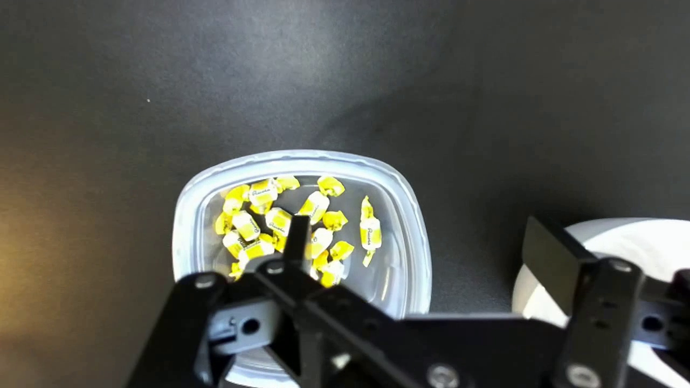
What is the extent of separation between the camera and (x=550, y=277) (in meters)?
0.141

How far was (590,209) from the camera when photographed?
32.7cm

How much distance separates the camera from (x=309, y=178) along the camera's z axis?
322mm

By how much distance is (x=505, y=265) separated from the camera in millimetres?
339

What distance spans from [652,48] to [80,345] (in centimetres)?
55.2

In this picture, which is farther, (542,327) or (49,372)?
(49,372)

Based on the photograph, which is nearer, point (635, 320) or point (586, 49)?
point (635, 320)

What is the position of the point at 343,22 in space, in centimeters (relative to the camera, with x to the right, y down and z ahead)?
(-0.3, -13.4, 30.4)

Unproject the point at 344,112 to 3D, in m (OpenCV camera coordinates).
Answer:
(-0.002, -0.067, 0.317)

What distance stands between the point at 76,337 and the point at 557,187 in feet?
1.487

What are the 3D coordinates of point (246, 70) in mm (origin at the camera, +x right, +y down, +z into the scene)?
(-80, -100, 314)

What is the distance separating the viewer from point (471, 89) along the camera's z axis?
0.312 meters

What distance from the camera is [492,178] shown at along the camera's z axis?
0.325m

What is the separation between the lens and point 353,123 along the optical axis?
0.319m

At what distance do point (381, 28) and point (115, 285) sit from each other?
322mm

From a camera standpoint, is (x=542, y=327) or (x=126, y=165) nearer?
(x=542, y=327)

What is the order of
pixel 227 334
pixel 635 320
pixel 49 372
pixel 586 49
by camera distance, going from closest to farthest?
pixel 635 320 → pixel 227 334 → pixel 586 49 → pixel 49 372

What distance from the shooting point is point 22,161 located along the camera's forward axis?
0.341 metres

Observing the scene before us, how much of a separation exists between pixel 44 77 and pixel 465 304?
1.325ft

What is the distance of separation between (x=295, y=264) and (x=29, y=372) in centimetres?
42.1

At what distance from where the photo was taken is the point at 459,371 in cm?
7.0

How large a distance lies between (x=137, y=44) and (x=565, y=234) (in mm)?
331

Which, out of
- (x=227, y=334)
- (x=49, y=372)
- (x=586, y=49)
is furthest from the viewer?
(x=49, y=372)
